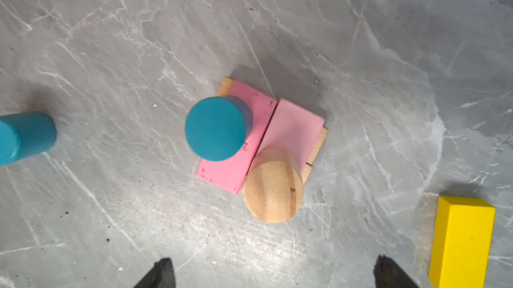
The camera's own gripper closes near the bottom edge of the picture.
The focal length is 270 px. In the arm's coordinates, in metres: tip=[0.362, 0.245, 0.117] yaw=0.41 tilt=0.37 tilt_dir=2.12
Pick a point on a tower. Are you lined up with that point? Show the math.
Tower: at (290, 131)
Going straight down, the gripper lands at: (277, 215)
Offset right in the picture ≈ 0.007 m
Offset up in the picture ≈ 0.036 m
Picture right, in the arm's axes = (cos(yaw), sin(yaw)) = (cos(0.41), sin(0.41)) = (0.917, 0.399)
Picture up, in the arm's axes = (-sin(yaw), cos(yaw)) = (-0.399, 0.917)
Move = offset right × picture right + offset up × picture up = 0.007 × (0.917, 0.399) + 0.036 × (-0.399, 0.917) = (-0.008, 0.036) m
New position = tip + move = (0.362, 0.245) + (-0.008, 0.036) = (0.354, 0.281) m
Length of the move = √((-0.008)² + 0.036²) = 0.037 m
Lined up (within 0.02 m)? 0.037 ≥ 0.02, so no
